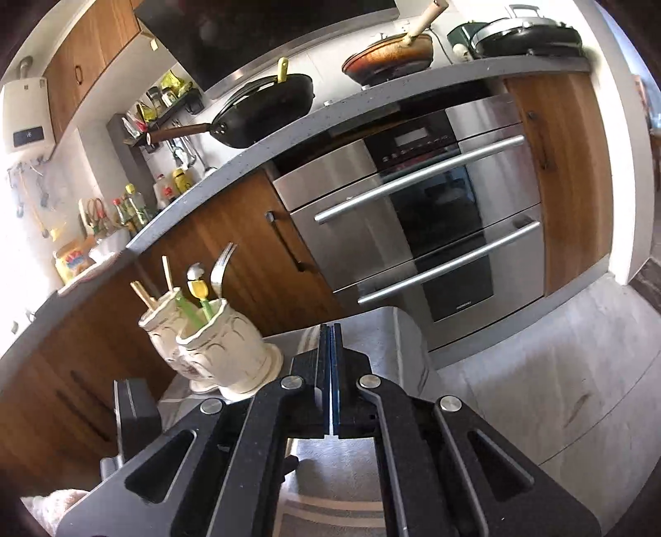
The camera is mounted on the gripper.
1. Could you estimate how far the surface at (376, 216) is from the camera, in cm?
51.6 cm
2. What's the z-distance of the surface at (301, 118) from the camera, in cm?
40.7 cm
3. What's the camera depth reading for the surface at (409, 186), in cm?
48.3 cm
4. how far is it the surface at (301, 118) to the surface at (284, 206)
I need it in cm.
18.7 cm
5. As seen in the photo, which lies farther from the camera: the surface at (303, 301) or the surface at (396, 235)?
the surface at (303, 301)
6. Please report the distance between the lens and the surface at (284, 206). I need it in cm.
51.9 cm
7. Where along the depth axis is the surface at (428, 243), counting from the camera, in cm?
54.1 cm
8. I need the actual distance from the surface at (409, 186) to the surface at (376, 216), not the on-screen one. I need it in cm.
9.6 cm
